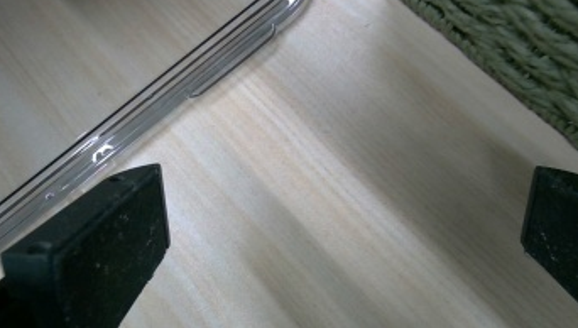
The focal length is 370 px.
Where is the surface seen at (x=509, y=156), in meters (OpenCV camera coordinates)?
(0.076, -0.003, 0.121)

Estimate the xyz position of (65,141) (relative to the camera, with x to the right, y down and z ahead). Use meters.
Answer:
(-0.086, -0.009, 0.147)

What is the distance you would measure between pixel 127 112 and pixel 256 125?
0.169ft

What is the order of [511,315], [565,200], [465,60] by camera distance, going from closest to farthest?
[565,200]
[511,315]
[465,60]

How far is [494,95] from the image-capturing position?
0.126 metres

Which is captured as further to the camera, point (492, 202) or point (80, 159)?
point (80, 159)

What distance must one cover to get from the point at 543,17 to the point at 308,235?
0.309 ft

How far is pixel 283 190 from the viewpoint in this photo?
0.130m

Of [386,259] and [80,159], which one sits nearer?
[386,259]

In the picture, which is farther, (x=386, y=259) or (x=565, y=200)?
(x=386, y=259)

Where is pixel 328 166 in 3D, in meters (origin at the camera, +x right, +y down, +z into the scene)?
(0.014, 0.001, 0.129)

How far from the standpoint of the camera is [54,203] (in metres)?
0.141

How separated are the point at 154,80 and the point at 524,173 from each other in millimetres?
140

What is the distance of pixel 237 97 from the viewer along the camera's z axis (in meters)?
0.141

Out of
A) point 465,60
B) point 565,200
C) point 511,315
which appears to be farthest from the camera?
point 465,60

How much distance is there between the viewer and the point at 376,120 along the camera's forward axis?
0.131m

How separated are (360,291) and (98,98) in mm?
123

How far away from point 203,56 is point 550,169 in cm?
12.3

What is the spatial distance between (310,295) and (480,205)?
6.4 cm

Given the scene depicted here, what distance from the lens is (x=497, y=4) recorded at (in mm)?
103

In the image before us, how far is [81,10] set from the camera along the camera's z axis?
16.0 cm

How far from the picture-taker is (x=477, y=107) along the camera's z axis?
0.126 metres

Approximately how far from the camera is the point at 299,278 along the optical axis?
0.401 feet
